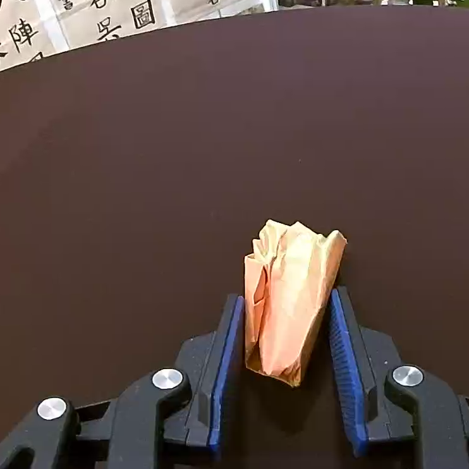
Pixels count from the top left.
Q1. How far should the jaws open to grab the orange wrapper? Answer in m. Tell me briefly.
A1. 0.025 m

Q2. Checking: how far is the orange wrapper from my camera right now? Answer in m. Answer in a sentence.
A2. I'd estimate 0.120 m.

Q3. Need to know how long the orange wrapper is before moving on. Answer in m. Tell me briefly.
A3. Somewhere around 0.049 m.

